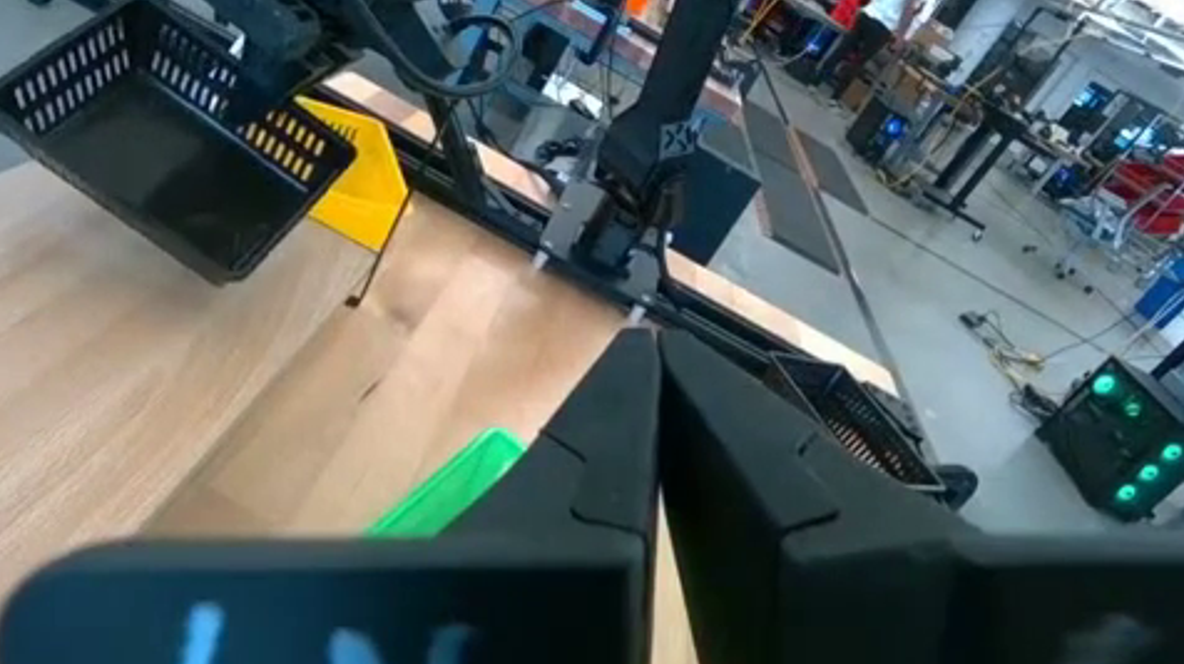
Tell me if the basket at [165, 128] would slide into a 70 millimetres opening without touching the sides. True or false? false
